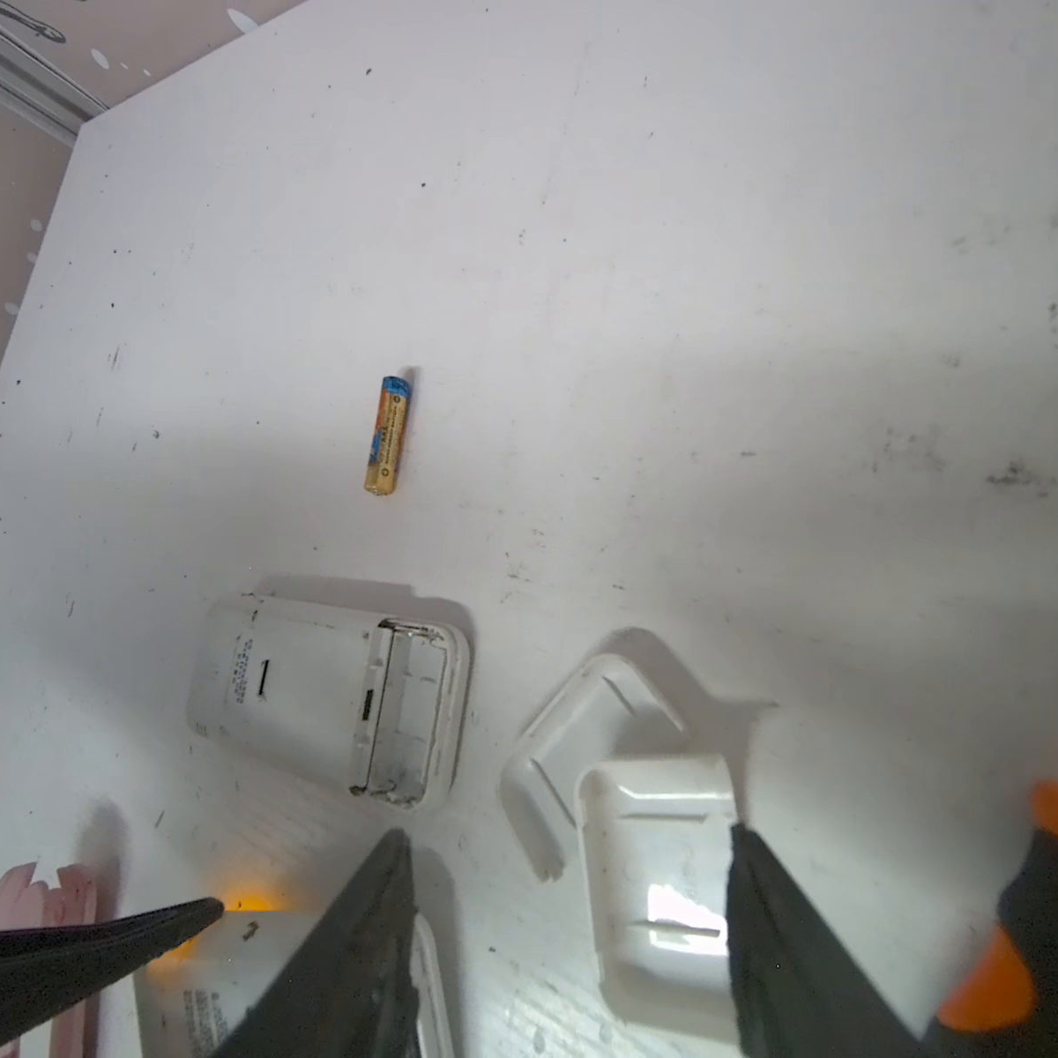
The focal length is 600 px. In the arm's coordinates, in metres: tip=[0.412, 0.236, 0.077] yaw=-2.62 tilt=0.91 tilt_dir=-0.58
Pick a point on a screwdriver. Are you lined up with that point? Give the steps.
Screwdriver: pixel (1035, 1004)
Going straight down, the gripper lands at: (691, 810)
Error right in the picture ~ 0.061 m
Error up in the picture ~ -0.021 m
Picture right, in the arm's axes = (cos(yaw), sin(yaw)) = (cos(-2.62), sin(-2.62)) = (-0.867, -0.498)
Picture up, in the arm's axes = (-sin(yaw), cos(yaw)) = (0.498, -0.867)
Move = error right * picture right + error up * picture up = 0.061 * (-0.867, -0.498) + (-0.021) * (0.498, -0.867) = (-0.063, -0.012) m
New position = tip + move = (0.412, 0.236) + (-0.063, -0.012) = (0.349, 0.224) m
Length of the move = sqrt((-0.063)**2 + (-0.012)**2) = 0.064 m
Lined up (within 0.02 m)? 0.064 >= 0.02, so no
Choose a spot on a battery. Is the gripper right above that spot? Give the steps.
Battery: pixel (394, 387)
Going straight down, the gripper lands at: (691, 810)
Error right in the picture ~ -0.103 m
Error up in the picture ~ 0.134 m
Picture right, in the arm's axes = (cos(yaw), sin(yaw)) = (cos(-2.62), sin(-2.62)) = (-0.867, -0.498)
Picture up, in the arm's axes = (-sin(yaw), cos(yaw)) = (0.498, -0.867)
Move = error right * picture right + error up * picture up = -0.103 * (-0.867, -0.498) + 0.134 * (0.498, -0.867) = (0.156, -0.065) m
New position = tip + move = (0.412, 0.236) + (0.156, -0.065) = (0.568, 0.171) m
Length of the move = sqrt(0.156**2 + (-0.065)**2) = 0.169 m
Lined up (within 0.02 m)? 0.169 >= 0.02, so no
